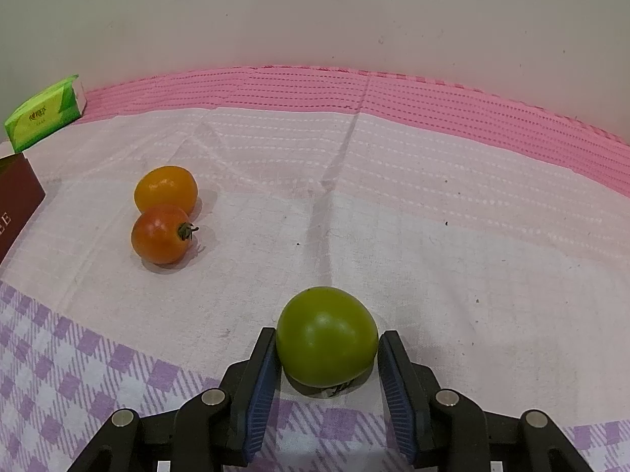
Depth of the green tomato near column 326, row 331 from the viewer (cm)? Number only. 10.0
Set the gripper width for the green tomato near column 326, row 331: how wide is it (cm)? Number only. 3.5
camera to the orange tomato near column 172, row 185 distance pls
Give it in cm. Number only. 15.6
